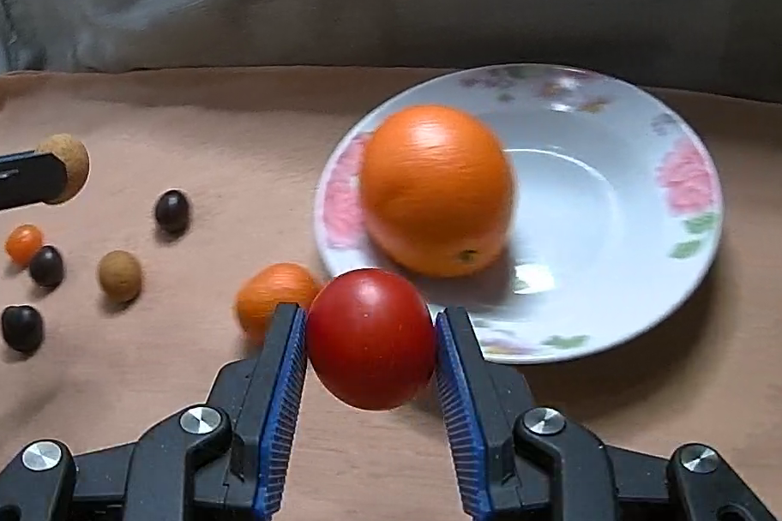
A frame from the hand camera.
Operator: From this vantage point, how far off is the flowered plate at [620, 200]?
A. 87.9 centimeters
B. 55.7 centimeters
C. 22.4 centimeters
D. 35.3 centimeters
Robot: C
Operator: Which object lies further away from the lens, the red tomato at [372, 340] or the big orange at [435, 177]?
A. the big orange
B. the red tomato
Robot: A
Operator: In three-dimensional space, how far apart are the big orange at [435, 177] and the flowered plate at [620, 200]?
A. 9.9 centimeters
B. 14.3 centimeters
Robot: A
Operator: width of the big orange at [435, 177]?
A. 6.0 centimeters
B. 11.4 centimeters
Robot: A
